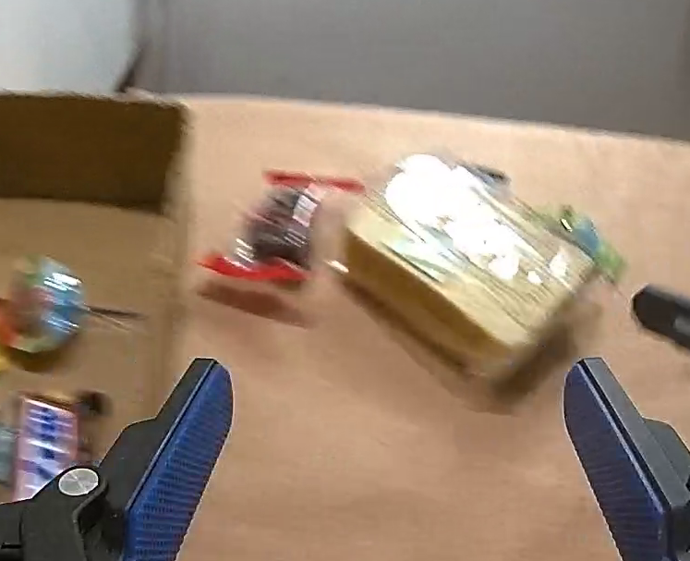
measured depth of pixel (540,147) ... 378 millimetres
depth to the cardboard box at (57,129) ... 255 millimetres
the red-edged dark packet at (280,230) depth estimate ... 257 millimetres
